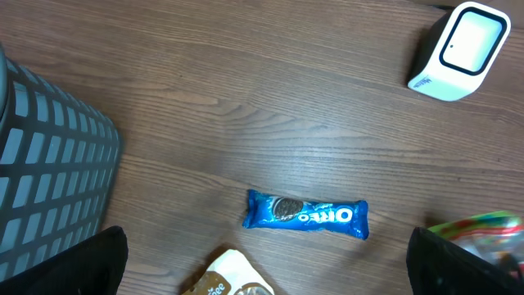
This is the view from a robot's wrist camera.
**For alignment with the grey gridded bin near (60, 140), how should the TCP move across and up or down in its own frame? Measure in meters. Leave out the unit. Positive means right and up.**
(-0.185, -0.028)

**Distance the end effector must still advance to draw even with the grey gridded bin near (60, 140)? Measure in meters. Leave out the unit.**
0.148

